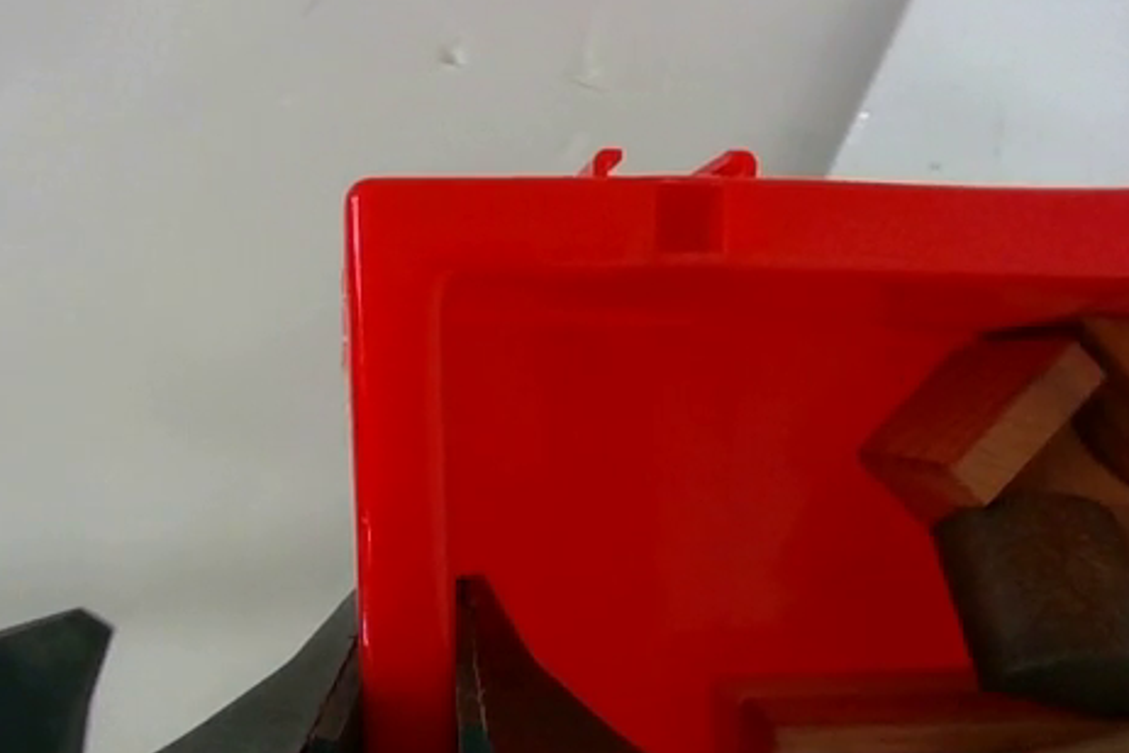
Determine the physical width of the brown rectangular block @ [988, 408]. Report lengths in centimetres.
Approximately 2.3 centimetres.
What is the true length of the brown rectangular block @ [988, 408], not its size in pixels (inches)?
Approximately 1.5 inches.
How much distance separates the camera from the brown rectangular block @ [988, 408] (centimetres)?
Approximately 17.0 centimetres.
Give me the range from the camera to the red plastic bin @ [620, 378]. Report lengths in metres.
Approximately 0.167 metres.
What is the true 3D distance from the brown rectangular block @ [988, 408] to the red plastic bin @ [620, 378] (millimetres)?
Approximately 66 millimetres.
